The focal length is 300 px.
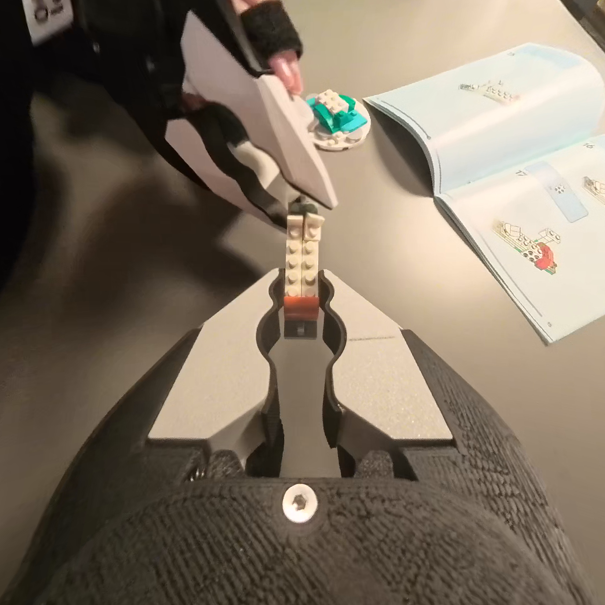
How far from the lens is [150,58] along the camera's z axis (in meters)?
0.144

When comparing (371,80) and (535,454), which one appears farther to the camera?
(371,80)

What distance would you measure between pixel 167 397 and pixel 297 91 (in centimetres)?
16.4

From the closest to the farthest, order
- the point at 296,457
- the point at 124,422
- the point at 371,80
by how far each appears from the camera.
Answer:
the point at 124,422, the point at 296,457, the point at 371,80

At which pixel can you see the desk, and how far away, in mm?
[408, 289], 197 mm

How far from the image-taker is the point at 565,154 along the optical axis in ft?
0.781

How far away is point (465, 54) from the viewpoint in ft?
0.971

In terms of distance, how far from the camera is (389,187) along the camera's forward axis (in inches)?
8.95

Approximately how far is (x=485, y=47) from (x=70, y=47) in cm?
37.7

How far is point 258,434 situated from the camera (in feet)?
0.239

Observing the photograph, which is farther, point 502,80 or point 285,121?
point 502,80

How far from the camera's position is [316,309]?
135 millimetres

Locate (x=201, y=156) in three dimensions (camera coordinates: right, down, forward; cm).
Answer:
(-5.8, -8.4, 16.7)

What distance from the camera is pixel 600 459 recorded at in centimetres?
16.4

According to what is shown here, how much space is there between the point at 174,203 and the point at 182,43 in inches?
3.94

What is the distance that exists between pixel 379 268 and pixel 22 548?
0.236 m

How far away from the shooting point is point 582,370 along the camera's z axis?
182 millimetres

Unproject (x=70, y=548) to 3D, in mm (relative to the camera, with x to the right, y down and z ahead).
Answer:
(-38, 40, 49)
